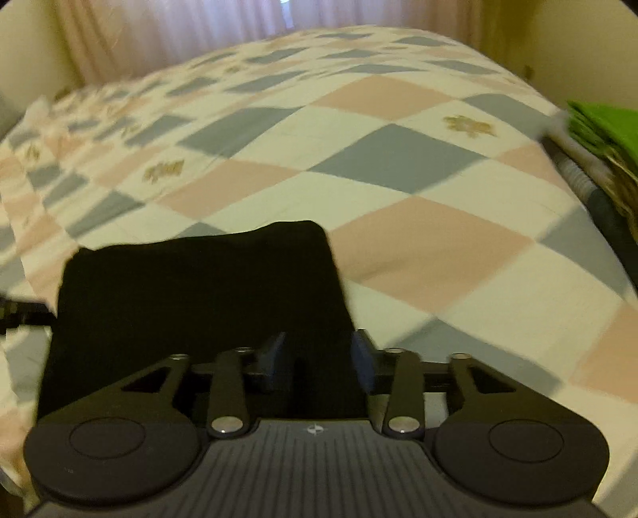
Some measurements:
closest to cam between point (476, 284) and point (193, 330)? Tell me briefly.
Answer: That would be point (193, 330).
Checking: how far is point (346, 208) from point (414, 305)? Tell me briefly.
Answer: They're about 12 centimeters apart.
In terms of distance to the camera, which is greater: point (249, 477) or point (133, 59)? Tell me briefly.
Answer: point (133, 59)
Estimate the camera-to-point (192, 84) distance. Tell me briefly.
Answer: Depth: 69 centimeters.
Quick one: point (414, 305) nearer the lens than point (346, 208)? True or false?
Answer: true
